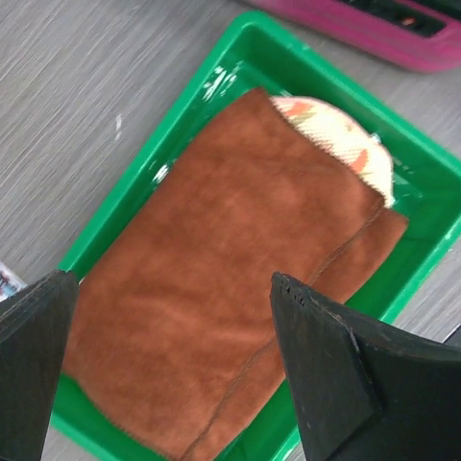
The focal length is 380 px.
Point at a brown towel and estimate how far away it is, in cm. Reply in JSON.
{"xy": [172, 351], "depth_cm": 30.4}
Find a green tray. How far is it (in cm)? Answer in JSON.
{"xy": [439, 191], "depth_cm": 32.3}
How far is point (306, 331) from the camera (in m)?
0.108
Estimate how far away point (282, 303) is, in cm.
13.1
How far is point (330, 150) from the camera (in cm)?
30.7
